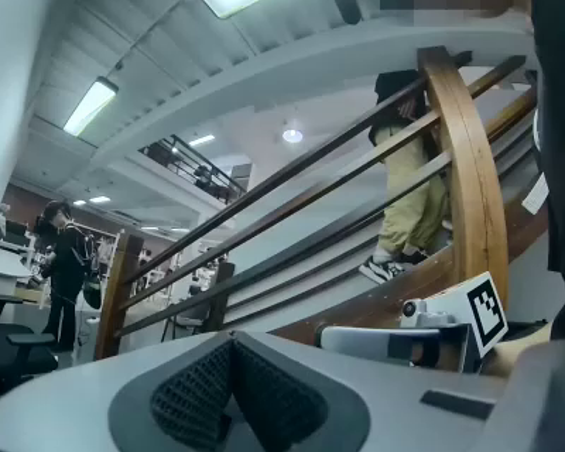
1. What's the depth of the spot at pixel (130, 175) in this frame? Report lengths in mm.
3016 millimetres.
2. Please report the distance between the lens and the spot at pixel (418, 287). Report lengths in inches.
31.1 inches.
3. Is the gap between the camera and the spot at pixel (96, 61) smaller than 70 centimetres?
No.
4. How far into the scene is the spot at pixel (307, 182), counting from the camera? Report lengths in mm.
3331 millimetres.
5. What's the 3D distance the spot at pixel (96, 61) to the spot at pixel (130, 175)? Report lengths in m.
2.262 metres.
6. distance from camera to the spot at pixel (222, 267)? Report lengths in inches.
106.0 inches.
